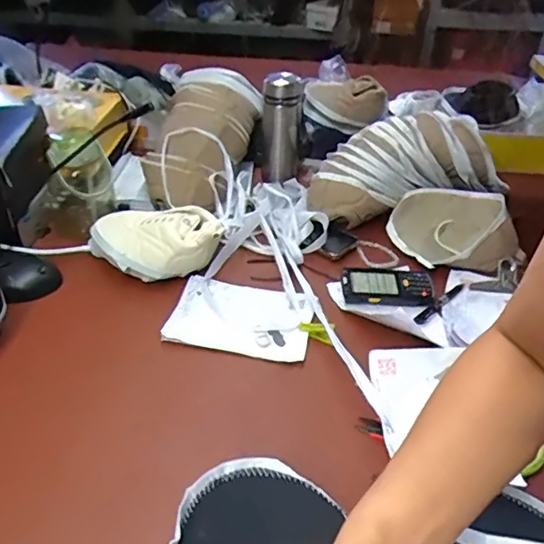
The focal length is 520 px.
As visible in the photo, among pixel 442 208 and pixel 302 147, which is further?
pixel 302 147

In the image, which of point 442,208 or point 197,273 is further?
point 442,208

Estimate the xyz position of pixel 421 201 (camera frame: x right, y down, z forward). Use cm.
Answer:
(26.8, -12.6, 93.6)

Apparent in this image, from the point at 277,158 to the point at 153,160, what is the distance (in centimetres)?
24.9

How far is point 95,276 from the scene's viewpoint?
0.88 meters

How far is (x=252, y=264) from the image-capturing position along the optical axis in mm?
882

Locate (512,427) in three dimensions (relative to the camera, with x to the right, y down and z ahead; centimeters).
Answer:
(17.9, 11.6, 38.9)

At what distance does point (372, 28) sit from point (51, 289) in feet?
6.38

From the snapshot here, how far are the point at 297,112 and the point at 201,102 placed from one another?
0.19 metres

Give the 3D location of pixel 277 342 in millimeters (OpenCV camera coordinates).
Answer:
(9, 101, 749)

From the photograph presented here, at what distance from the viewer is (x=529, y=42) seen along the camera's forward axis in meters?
2.31

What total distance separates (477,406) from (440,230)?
57.9 cm

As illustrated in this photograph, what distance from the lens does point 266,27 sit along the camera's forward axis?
2.25 meters

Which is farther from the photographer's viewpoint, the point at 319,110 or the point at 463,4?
the point at 463,4

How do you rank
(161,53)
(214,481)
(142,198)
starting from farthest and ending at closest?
(161,53) > (142,198) > (214,481)

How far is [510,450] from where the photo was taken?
0.39 meters

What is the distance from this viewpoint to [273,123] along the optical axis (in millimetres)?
1019

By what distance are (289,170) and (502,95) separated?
489 mm

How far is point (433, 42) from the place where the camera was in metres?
2.32

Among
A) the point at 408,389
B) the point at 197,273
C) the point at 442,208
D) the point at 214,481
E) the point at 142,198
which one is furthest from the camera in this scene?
the point at 142,198

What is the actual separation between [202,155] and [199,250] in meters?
0.22

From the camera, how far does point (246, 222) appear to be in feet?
2.97

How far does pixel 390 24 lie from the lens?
89.11 inches
